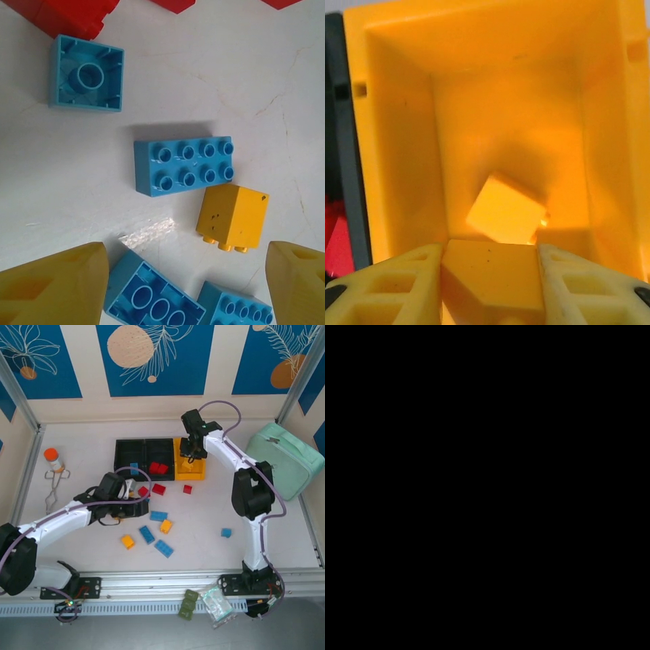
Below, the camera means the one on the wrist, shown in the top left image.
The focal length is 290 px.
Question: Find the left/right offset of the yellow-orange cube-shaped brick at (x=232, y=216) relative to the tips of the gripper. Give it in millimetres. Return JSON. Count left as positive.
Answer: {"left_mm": -30}

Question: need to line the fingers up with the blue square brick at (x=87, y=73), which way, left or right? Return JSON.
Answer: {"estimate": "left"}

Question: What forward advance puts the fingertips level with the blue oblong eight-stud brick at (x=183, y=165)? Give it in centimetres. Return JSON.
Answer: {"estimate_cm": 8.2}

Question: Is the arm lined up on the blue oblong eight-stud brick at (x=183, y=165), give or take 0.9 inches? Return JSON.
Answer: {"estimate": true}

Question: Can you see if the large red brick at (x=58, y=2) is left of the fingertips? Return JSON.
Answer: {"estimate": true}

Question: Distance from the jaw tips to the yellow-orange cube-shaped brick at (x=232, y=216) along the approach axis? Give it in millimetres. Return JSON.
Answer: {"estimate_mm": 76}

